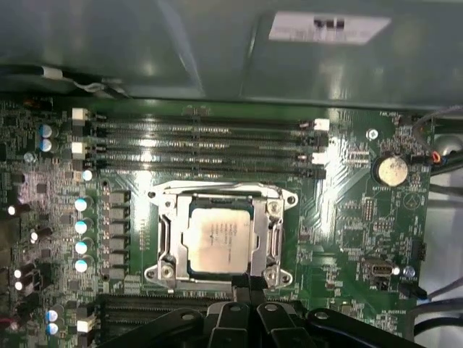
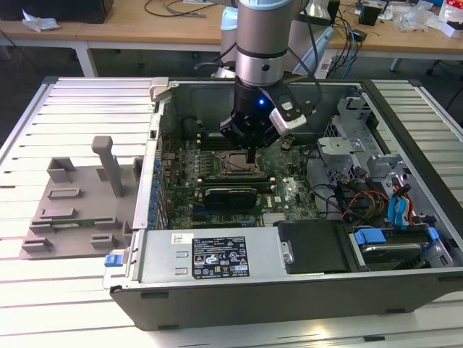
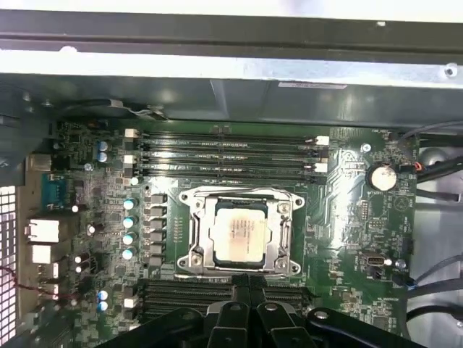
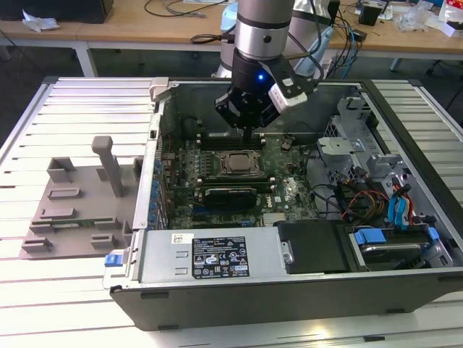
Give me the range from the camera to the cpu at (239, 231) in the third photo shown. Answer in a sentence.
The cpu at (239, 231) in the third photo shown is at a depth of 0.234 metres.
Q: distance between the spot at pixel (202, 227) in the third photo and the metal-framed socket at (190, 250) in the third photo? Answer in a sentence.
The metal-framed socket at (190, 250) in the third photo lies at a distance from the spot at pixel (202, 227) in the third photo of about 0.023 metres.
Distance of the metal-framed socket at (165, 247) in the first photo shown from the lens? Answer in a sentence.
The metal-framed socket at (165, 247) in the first photo shown appears at a camera distance of 0.195 metres.
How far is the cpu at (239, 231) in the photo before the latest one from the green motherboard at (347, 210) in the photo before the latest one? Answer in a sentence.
A string stretched from the cpu at (239, 231) in the photo before the latest one to the green motherboard at (347, 210) in the photo before the latest one would measure 0.093 metres.
